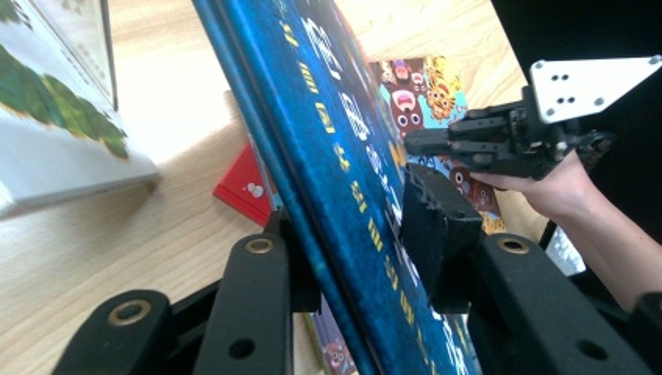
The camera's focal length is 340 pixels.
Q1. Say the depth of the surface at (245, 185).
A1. The camera is 265 millimeters from the surface at (245, 185).

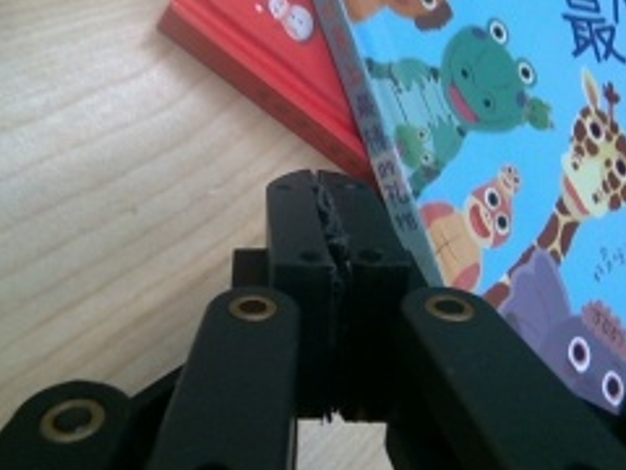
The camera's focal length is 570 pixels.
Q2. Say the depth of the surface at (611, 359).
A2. The camera is 167 millimeters from the surface at (611, 359).

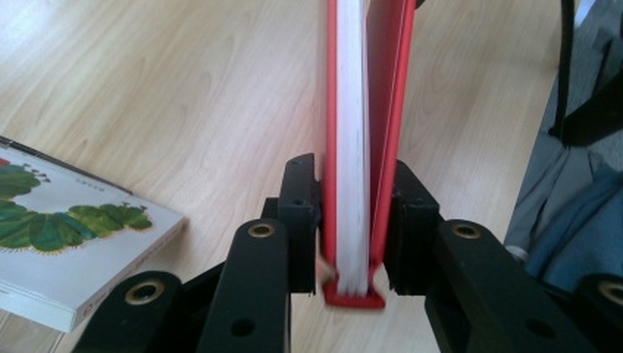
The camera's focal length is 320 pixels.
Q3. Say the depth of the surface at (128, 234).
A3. The camera is 228 millimeters from the surface at (128, 234).

